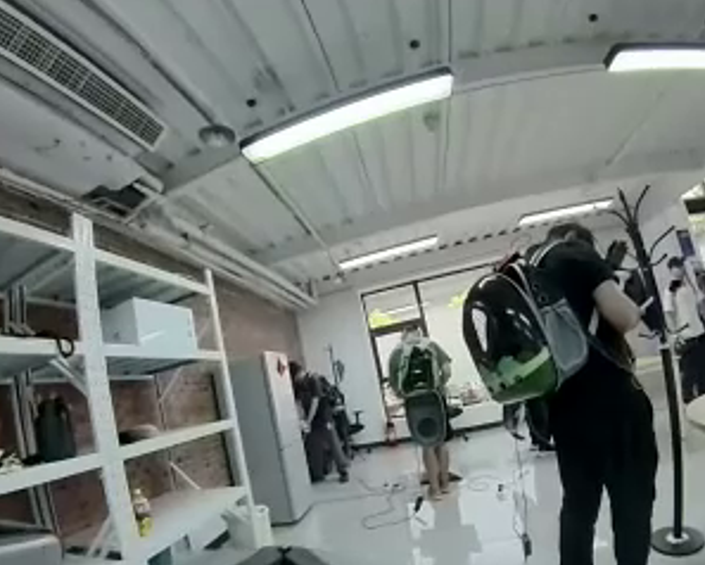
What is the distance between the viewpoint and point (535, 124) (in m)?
3.068

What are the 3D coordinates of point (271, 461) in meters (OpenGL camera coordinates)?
(-0.637, -1.441, -2.597)

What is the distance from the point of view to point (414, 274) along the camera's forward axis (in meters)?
5.433

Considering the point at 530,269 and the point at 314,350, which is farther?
the point at 314,350

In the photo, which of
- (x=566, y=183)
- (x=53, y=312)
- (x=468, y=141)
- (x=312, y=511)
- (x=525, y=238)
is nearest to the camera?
(x=53, y=312)

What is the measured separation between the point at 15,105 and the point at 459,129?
295.7 centimetres

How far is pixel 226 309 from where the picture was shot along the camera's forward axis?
3.699 metres

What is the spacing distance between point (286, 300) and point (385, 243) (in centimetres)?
160.8

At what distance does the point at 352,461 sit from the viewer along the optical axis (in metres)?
4.494

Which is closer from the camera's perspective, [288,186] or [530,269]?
[530,269]

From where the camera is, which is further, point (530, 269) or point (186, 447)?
point (186, 447)

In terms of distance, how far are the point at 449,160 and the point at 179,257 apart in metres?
2.627

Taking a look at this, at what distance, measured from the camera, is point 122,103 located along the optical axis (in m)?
1.562

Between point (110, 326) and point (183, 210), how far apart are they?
1.823 m

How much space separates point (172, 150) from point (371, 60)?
4.630 ft

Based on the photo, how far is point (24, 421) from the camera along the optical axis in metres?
1.121

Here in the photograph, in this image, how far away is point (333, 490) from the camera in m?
3.303

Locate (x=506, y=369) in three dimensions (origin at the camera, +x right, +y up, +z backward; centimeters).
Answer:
(46.2, -23.6, -102.4)

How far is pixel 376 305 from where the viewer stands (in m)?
5.433

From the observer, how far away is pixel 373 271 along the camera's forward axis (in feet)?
17.970

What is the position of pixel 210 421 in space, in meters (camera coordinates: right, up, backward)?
(-1.199, -1.141, -2.694)

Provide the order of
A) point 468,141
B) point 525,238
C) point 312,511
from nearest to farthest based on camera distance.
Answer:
point 312,511 → point 468,141 → point 525,238

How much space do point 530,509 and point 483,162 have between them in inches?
119.51
